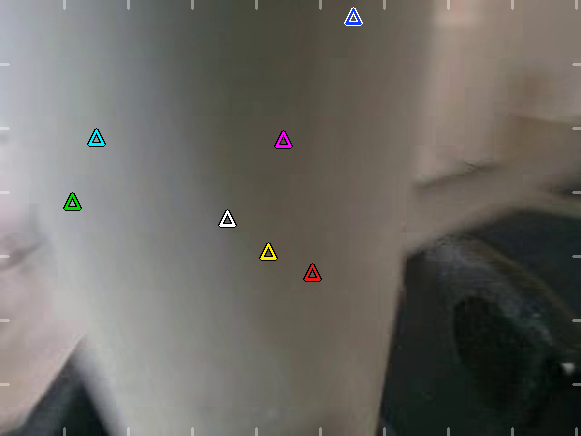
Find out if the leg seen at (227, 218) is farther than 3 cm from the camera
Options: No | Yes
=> Yes
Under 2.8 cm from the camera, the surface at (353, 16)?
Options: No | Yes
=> No
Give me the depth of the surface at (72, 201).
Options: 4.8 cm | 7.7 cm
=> 7.7 cm
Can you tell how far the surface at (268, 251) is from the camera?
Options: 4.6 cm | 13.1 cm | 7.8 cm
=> 7.8 cm
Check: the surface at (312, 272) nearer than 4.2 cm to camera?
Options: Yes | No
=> No
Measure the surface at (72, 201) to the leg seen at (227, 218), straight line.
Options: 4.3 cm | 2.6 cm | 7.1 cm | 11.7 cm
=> 4.3 cm
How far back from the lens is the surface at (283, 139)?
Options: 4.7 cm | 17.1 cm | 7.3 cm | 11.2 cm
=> 4.7 cm
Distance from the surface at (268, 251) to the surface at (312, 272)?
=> 1.7 cm
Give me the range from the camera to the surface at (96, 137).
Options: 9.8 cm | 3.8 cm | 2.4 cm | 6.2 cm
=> 6.2 cm
